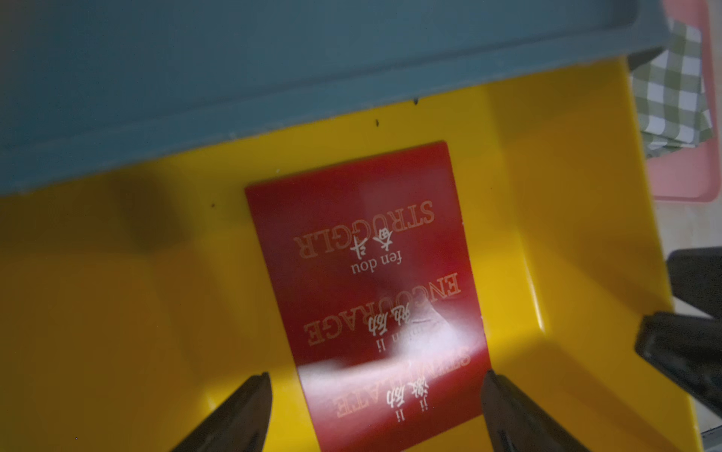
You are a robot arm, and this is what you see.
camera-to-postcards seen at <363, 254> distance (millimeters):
124
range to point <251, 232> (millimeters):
116
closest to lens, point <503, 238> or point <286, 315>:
point <286, 315>
